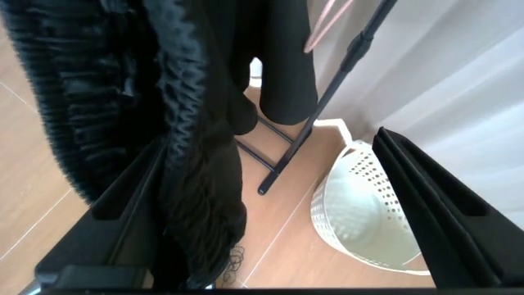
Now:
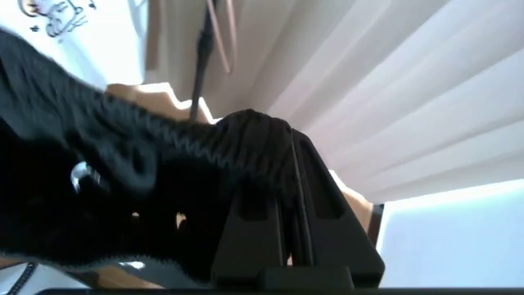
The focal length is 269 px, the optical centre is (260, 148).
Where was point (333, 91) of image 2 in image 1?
[478, 108]
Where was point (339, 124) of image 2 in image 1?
[473, 146]
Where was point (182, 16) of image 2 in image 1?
[316, 16]
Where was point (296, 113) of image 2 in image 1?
[417, 126]
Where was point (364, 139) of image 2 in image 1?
[505, 169]
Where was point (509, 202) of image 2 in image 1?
out of view
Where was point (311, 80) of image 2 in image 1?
[449, 93]
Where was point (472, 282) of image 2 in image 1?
out of view
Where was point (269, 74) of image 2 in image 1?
[396, 81]
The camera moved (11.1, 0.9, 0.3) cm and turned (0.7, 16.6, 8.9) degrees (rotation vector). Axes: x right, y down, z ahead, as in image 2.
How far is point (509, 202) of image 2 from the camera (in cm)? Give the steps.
In image 1: out of view, so can't triangulate
Estimated depth ≈ 88.4 cm
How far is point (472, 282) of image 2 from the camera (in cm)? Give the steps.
In image 1: out of view, so can't triangulate
Estimated depth ≈ 87.5 cm
